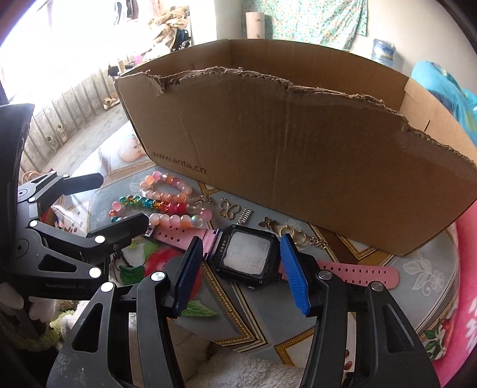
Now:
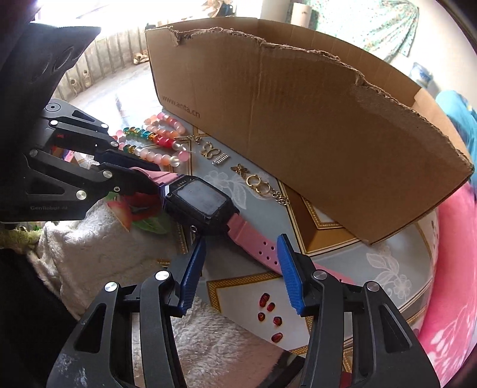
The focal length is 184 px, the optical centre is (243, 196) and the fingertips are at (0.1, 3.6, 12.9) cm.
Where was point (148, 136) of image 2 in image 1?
[152, 205]
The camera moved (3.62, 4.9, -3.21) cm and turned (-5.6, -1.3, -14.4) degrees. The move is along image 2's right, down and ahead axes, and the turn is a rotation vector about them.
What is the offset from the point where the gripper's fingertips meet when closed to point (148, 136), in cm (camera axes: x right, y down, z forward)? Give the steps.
Match in image 1: (152, 205)
Lens distortion: too large to triangulate
Depth ≈ 20.5 cm
Right of the camera ≈ -12.3 cm
Down from the camera ≈ -7.6 cm
Offset = (right, down, depth) − fingertips = (-12.3, -7.6, 20.5) − (0.1, 3.6, 12.9) = (-12.4, -11.2, 7.6) cm
Between the fingers? no
